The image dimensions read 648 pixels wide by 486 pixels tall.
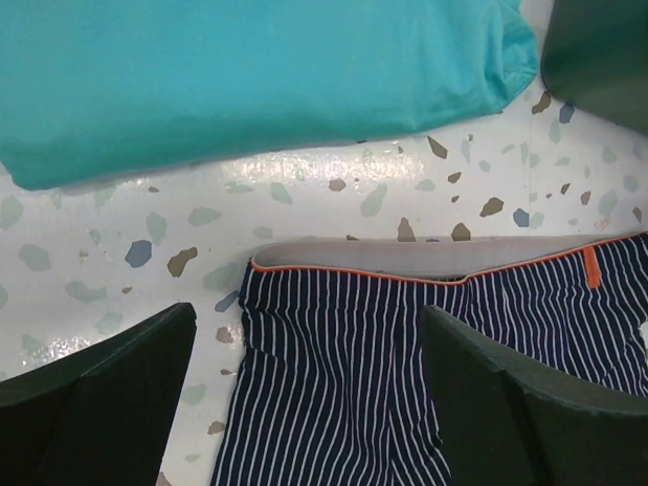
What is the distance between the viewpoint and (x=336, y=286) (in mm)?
238

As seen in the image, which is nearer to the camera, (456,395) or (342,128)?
(456,395)

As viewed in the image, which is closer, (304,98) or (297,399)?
(304,98)

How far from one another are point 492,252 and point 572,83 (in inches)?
4.65

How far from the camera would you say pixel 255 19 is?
0.19m

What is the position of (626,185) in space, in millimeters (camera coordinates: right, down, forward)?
(230, -43, 304)

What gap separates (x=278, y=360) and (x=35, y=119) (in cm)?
16.5

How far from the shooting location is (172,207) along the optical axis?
22.1 cm

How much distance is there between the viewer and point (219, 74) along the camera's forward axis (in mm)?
182

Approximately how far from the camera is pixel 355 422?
0.827 feet

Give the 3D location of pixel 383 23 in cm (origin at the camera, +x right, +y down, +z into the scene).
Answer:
(3.1, -11.2, 20.8)

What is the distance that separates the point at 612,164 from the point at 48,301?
37.9 cm

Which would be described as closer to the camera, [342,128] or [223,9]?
[223,9]

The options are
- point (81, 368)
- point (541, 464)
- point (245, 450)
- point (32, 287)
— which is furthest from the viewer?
point (245, 450)

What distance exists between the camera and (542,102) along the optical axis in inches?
10.94

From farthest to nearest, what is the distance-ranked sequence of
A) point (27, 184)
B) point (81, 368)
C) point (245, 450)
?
1. point (245, 450)
2. point (27, 184)
3. point (81, 368)

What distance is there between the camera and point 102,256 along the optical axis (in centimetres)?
21.4

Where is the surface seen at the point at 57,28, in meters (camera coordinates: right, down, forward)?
(-0.107, -0.085, 0.164)

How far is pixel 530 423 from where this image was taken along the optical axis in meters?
0.07

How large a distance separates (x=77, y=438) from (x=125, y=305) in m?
0.15

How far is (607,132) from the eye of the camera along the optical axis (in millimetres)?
295

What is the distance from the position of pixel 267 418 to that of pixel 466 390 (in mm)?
170

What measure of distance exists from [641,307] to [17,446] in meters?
0.38
